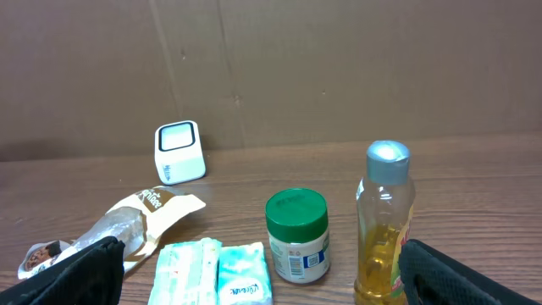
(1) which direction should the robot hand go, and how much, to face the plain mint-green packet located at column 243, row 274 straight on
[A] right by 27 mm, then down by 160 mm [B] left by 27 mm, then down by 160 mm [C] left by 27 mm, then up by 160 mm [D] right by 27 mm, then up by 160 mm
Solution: [B] left by 27 mm, then down by 160 mm
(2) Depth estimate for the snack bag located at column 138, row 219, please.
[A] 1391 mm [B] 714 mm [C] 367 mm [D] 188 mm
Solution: [C] 367 mm
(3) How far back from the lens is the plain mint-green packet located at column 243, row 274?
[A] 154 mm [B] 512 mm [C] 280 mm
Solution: [C] 280 mm
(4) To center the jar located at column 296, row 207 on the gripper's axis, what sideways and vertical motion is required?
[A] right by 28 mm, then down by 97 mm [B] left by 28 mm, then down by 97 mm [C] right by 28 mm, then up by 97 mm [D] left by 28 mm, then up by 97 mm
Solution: [A] right by 28 mm, then down by 97 mm
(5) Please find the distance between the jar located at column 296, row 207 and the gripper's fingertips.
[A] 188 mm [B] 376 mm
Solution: [A] 188 mm
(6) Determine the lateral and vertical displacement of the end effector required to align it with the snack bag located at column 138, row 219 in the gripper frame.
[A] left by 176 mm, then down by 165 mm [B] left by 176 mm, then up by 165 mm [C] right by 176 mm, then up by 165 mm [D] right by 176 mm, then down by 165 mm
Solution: [A] left by 176 mm, then down by 165 mm
